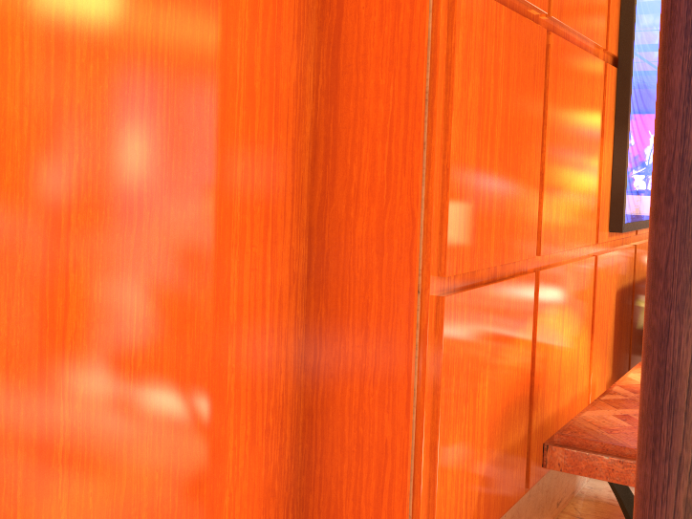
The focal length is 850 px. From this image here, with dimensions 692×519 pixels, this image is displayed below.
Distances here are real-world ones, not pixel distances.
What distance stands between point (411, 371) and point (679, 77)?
1966 millimetres

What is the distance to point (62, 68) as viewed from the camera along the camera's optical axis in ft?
4.98

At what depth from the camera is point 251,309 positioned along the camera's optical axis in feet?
6.85

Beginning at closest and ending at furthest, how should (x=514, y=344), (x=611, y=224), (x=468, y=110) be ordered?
1. (x=468, y=110)
2. (x=514, y=344)
3. (x=611, y=224)

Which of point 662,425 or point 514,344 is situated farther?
point 514,344

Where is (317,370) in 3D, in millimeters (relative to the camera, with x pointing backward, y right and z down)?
(-2294, -76, 297)

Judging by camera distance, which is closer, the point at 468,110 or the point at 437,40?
the point at 437,40

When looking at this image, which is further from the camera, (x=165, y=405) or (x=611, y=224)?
(x=611, y=224)

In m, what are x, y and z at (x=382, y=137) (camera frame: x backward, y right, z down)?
(-2.15, 0.09, -0.31)

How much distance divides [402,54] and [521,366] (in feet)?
3.83

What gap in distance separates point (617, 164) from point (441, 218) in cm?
178

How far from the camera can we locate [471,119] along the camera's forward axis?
7.36 ft

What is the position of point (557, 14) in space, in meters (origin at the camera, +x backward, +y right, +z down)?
(-2.83, 0.72, -0.83)

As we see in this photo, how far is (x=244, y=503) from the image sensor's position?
83.8 inches

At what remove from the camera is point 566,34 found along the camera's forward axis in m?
3.01

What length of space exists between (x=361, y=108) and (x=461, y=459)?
100 centimetres

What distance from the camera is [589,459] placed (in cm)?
244

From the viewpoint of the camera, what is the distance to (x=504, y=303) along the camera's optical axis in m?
2.58

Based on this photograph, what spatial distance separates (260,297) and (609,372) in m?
2.31

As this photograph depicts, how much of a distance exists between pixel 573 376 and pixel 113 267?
2189 millimetres

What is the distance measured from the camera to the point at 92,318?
1.64 m

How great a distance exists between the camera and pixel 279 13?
2080 mm

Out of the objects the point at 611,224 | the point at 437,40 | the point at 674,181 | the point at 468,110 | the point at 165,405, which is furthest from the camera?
the point at 611,224
